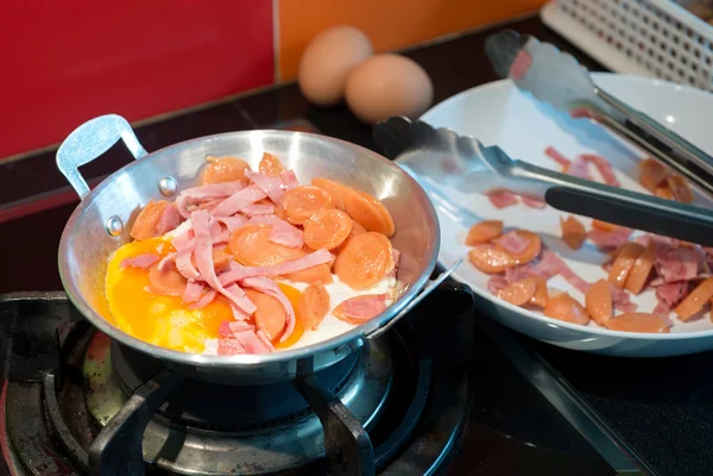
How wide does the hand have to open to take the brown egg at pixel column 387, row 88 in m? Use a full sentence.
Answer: The estimated width of the brown egg at pixel column 387, row 88 is 0.050 meters.
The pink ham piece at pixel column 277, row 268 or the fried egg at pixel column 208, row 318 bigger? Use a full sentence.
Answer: Setting the pink ham piece at pixel column 277, row 268 against the fried egg at pixel column 208, row 318, the bigger one is the fried egg.
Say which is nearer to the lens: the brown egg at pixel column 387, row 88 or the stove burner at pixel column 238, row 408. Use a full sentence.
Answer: Weighing the brown egg at pixel column 387, row 88 against the stove burner at pixel column 238, row 408 for camera distance, the nearer is the stove burner.
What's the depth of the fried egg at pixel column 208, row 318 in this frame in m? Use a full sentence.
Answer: The camera sees the fried egg at pixel column 208, row 318 at a depth of 0.479 meters.
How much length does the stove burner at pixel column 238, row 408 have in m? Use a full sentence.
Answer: End to end, the stove burner at pixel column 238, row 408 spans about 0.122 meters.
